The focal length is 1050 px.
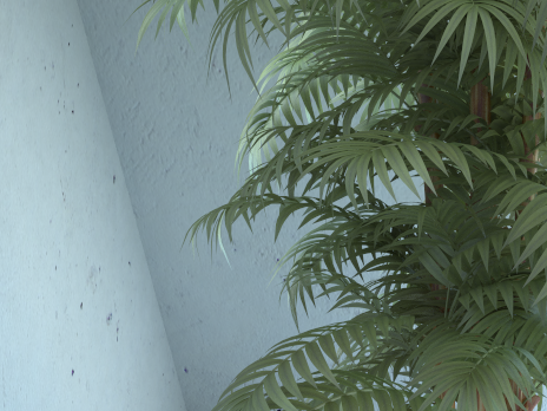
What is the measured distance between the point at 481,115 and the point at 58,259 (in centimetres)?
130

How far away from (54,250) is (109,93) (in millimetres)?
468

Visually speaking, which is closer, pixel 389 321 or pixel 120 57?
pixel 389 321

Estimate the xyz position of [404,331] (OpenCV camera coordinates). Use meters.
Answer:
(0.17, 0.17, 1.41)

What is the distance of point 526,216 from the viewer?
1.15 meters

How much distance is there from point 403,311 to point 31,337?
1.13 metres

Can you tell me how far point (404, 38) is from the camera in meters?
1.44

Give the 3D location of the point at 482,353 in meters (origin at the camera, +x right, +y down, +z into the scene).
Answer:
(0.26, 0.18, 1.32)

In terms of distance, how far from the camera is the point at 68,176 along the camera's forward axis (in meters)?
2.52

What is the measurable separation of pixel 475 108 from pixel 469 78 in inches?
2.0

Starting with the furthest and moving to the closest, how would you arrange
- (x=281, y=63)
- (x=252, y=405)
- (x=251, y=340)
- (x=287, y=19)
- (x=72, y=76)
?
(x=251, y=340)
(x=72, y=76)
(x=281, y=63)
(x=287, y=19)
(x=252, y=405)

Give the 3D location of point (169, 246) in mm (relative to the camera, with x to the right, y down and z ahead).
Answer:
(-296, 115, 2952)

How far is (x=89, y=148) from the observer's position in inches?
104

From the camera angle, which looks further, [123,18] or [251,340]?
[251,340]

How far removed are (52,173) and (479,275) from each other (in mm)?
1366

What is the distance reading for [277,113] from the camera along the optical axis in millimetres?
1737

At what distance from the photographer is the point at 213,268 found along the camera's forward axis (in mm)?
2963

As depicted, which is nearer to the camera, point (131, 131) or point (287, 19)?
point (287, 19)

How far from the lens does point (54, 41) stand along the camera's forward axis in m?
2.44

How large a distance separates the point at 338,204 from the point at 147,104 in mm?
558

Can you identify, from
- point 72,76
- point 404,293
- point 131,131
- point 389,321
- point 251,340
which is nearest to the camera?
point 389,321

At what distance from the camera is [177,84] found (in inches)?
103

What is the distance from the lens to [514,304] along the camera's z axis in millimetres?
1358
